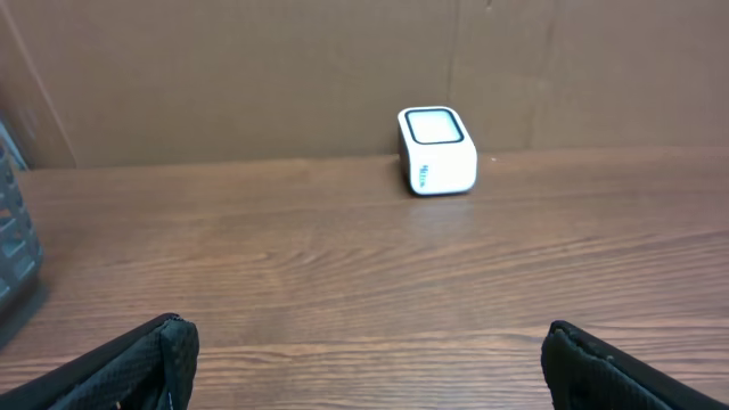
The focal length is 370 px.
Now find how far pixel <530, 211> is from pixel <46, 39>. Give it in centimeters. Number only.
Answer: 72.8
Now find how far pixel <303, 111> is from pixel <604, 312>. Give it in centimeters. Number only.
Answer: 48.5
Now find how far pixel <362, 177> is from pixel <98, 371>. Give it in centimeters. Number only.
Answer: 49.7
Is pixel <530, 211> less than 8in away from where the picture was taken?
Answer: no
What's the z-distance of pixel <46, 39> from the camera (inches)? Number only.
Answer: 21.2
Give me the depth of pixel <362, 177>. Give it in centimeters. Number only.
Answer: 55.5
